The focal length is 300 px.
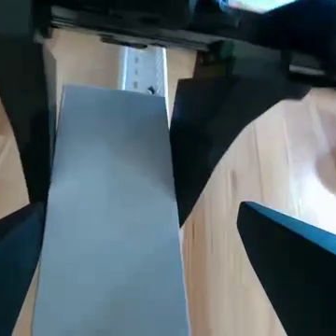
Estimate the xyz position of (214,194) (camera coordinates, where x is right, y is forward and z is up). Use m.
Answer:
(0.048, 0.332, -0.028)

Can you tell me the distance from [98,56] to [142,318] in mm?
362

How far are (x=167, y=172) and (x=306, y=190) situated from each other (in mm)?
308

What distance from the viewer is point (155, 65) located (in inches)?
15.28

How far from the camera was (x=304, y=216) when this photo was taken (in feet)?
1.163

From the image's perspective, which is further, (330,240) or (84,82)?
(84,82)

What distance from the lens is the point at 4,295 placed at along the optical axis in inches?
2.78

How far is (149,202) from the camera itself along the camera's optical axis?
0.106 metres

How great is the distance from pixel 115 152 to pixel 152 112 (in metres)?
0.026

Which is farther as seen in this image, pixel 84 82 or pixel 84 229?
pixel 84 82

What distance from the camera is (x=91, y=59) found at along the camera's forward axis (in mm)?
379

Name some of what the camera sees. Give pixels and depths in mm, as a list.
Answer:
- strip [111, 168]: 109 mm

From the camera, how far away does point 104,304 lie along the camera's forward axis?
0.087 meters

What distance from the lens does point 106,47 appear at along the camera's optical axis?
0.397m

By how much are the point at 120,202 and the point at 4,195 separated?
20.1cm

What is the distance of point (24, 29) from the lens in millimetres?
73

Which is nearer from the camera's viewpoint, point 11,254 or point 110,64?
point 11,254

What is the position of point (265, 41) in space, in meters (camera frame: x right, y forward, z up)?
(0.028, 0.091, 0.037)
